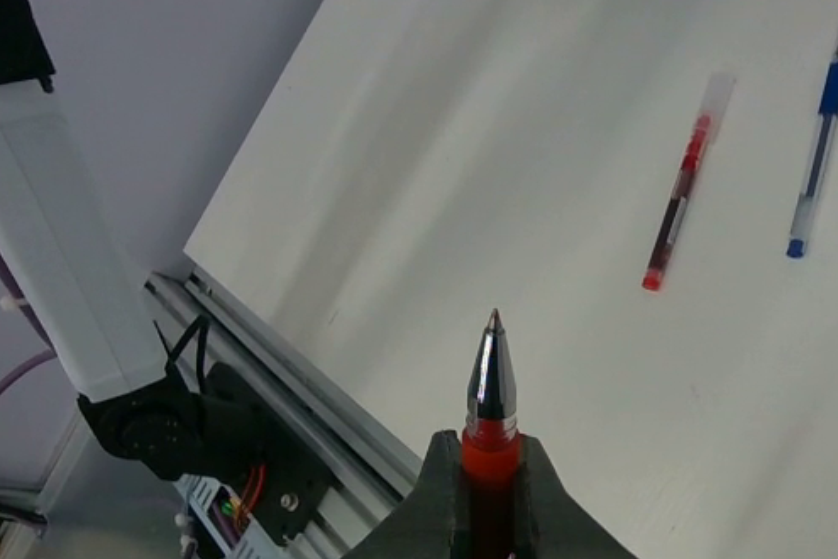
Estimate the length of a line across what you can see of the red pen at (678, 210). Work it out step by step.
Real size ≈ 14.6 cm
Edge pixels: (651, 291), (724, 74)
Apparent size = √((724 - 651)² + (291 - 74)²) = 229 px
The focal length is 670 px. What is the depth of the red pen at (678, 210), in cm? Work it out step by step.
Depth = focal length · real size / apparent size = 670 · 14.6 / 229 = 42.7 cm
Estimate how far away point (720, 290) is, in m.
0.374
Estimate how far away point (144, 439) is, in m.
0.450
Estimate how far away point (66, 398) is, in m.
0.745
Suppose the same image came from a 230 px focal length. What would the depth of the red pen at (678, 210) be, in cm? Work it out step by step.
Depth = focal length · real size / apparent size = 230 · 14.6 / 229 = 14.7 cm
